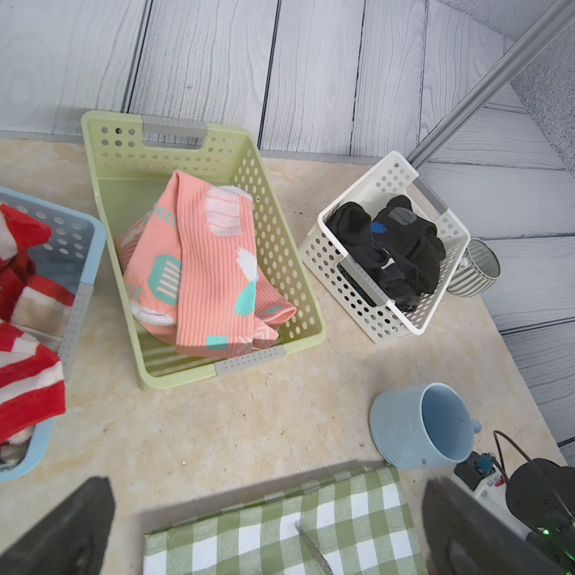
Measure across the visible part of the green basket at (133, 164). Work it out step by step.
True size ≈ 28.9 cm
Edge pixels: (173, 120), (237, 368)
Size in the image = √((237 − 173)² + (368 − 120)²) = 256 px
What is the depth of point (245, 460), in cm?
35.8
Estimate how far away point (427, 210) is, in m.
0.640
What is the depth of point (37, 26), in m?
0.331
